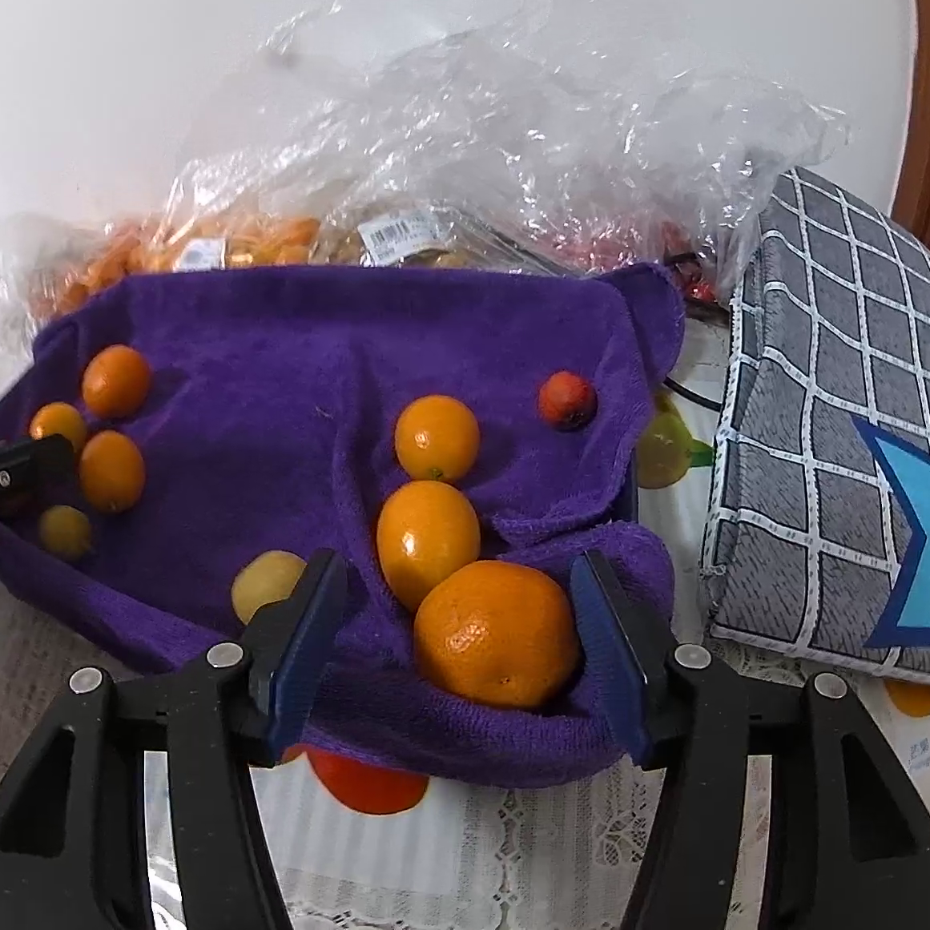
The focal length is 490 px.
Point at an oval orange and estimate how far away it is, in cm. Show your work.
Pixel: (429, 534)
Edges: (382, 571), (468, 499)
Span in pixels = sqrt((468 - 382)^2 + (571 - 499)^2) = 112 px
Actual span: about 3.4 cm
Depth = focal length * actual span / span in pixels = 490 * 3.4 / 112 = 14.9 cm
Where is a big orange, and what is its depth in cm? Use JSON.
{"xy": [497, 634], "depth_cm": 10.7}
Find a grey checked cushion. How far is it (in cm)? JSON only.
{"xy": [874, 402], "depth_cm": 17.4}
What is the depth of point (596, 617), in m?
0.095
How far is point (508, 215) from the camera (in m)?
0.277
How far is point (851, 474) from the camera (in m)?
0.154
